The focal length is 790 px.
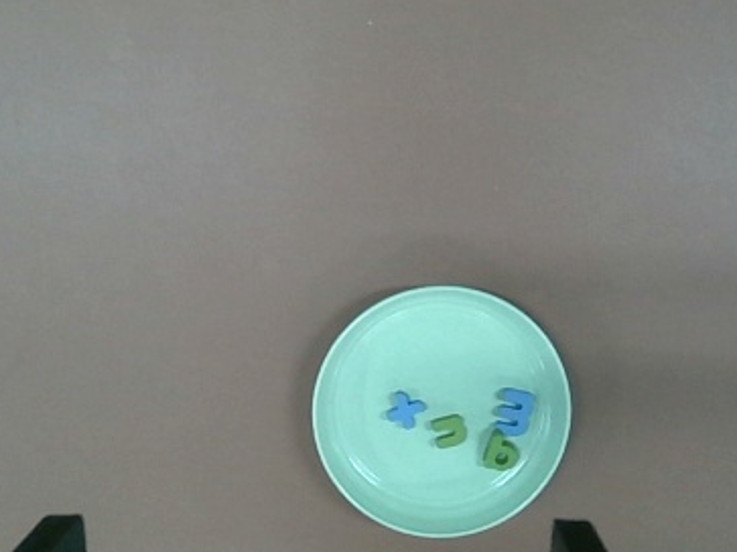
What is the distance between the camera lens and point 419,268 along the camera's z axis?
0.623 meters

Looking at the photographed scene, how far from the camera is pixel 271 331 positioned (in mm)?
626

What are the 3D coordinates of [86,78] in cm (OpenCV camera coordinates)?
(-21.6, -15.2, 60.0)

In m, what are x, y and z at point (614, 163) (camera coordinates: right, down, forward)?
(0.193, -0.089, 0.617)

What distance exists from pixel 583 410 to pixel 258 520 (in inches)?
10.97

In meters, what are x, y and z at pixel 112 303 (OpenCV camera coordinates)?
(-0.202, 0.021, 0.620)

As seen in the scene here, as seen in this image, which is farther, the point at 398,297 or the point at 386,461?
the point at 386,461

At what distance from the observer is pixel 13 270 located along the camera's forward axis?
615 mm

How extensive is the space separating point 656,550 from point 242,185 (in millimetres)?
453

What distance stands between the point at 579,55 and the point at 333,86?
0.192 meters

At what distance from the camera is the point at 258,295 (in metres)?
0.622

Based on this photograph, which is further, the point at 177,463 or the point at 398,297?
the point at 177,463

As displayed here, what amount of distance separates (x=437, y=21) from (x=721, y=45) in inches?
8.79

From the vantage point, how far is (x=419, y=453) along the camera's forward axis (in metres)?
0.635

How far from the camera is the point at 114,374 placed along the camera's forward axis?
2.057ft

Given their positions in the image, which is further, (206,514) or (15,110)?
(206,514)

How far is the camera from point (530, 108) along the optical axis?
0.611m

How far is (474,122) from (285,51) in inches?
6.12

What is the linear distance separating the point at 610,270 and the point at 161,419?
378 millimetres

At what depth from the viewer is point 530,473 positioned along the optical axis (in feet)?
2.044

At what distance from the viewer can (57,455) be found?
634 mm
